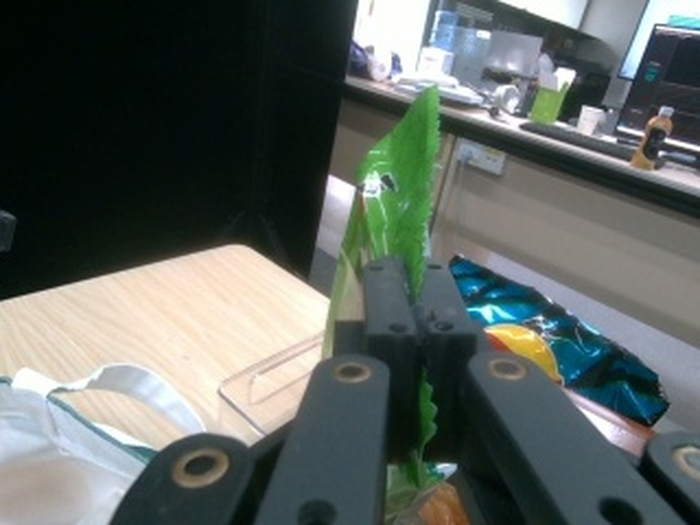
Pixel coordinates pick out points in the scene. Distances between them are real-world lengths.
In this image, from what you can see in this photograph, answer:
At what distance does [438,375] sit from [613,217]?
1474mm

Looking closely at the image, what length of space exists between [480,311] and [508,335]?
0.085ft

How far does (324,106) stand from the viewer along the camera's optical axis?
1.371 meters

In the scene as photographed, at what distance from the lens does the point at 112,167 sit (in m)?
1.220

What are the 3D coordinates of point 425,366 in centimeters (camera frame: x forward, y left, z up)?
(7.9, -1.3, -1.7)

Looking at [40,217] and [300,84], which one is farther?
[300,84]

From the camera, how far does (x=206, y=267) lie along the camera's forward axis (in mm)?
634

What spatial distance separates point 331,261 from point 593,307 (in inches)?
46.00

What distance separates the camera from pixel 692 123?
4.813ft

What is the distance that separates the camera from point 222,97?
1399 millimetres

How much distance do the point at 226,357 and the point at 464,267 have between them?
0.899 ft

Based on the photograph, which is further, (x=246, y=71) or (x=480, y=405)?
(x=246, y=71)

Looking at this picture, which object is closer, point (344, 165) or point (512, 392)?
point (512, 392)

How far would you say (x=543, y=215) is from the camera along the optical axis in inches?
58.03

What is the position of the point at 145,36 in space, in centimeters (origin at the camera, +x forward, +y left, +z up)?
(118.3, 50.6, 56.1)

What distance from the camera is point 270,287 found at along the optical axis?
2.025ft

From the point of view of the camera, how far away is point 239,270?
0.644m

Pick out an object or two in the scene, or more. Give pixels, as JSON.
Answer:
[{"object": "green packet", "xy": [394, 182]}]
